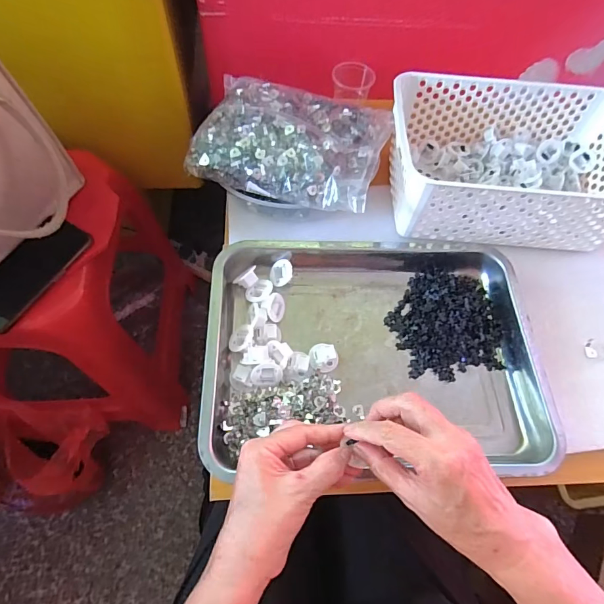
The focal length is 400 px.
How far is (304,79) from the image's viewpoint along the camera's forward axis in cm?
66.1

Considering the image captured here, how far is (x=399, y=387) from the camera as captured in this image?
0.459 meters

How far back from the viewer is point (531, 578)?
27.6 centimetres

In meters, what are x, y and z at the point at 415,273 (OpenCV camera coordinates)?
(0.150, -0.037, 0.523)

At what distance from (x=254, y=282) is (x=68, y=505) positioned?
80.9 centimetres

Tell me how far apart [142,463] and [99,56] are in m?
0.870

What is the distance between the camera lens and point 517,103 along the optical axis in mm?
575

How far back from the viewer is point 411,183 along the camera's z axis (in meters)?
0.470

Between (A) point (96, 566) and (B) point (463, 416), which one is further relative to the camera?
(A) point (96, 566)

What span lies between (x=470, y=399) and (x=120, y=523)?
0.828 m

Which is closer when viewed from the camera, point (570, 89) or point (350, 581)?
point (350, 581)

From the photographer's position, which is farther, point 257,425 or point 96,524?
point 96,524

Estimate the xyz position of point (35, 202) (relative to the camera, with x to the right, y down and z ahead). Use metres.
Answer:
(-0.376, -0.140, 0.559)

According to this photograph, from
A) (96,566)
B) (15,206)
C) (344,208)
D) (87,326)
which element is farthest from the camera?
(96,566)

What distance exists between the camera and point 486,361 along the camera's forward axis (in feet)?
1.547

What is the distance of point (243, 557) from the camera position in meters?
0.275

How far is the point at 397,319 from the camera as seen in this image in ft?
1.615

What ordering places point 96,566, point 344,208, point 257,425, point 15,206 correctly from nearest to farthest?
point 257,425 → point 344,208 → point 15,206 → point 96,566

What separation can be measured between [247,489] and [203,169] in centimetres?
39.3

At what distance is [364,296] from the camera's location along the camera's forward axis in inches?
20.04

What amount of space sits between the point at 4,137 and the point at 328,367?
46.9cm

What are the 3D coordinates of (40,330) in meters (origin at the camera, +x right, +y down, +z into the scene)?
(-0.366, 0.040, 0.555)

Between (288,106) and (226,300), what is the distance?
0.870 feet
